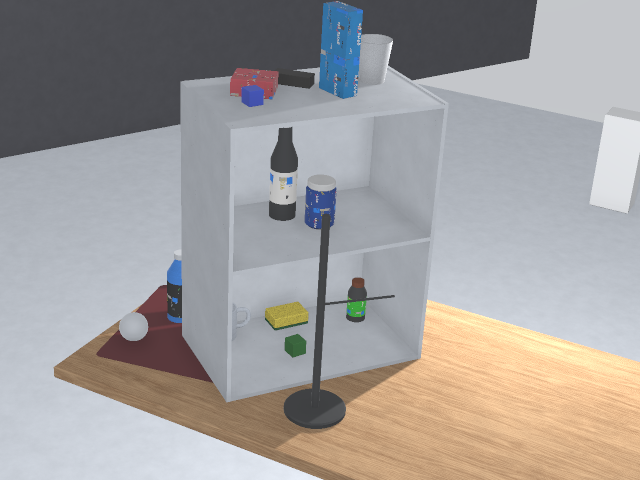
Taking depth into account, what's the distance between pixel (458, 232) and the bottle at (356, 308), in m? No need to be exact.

2.7

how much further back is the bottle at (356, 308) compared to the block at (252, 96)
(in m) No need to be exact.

0.5

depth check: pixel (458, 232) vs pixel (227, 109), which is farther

pixel (458, 232)

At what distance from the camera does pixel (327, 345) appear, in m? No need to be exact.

2.5

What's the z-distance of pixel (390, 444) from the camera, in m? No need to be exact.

2.2

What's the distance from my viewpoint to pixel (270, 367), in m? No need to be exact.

2.4

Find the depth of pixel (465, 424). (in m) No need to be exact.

2.3

